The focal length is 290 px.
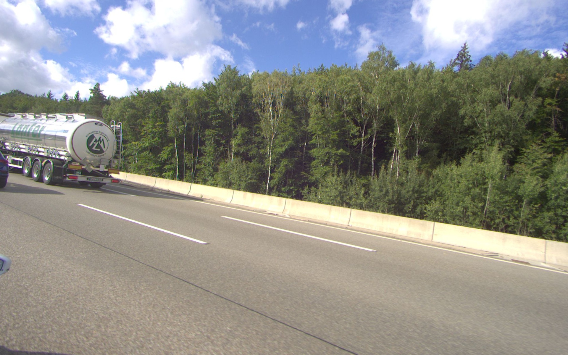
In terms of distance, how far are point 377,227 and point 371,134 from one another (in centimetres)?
2716

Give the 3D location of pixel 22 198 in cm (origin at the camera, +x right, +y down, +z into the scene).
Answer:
(-858, 39, 952)

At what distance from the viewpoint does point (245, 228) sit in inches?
374

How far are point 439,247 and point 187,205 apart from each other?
1086 cm

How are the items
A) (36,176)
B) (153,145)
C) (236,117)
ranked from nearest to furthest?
(36,176), (236,117), (153,145)

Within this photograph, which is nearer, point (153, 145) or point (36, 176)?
point (36, 176)

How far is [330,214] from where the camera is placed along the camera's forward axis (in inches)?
558

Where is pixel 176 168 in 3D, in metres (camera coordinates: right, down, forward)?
(-19.55, -2.86, 52.46)

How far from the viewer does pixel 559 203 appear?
2251 cm

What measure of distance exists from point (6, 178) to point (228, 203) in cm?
933

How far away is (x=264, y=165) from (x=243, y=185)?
5.01 meters

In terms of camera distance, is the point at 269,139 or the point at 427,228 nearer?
the point at 427,228

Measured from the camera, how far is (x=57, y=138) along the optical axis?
14.3 meters

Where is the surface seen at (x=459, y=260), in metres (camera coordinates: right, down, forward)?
(5.22, 2.16, 8.74)

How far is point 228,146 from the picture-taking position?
48.1 m

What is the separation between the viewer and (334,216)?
14041 millimetres

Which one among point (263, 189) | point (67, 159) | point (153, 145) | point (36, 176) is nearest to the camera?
point (67, 159)

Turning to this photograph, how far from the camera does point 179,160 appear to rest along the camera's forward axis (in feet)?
169

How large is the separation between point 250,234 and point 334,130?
2689 centimetres

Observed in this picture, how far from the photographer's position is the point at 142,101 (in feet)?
172

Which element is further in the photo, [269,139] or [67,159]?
[269,139]

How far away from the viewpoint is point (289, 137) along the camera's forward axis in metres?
37.5

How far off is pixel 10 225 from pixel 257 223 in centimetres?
675
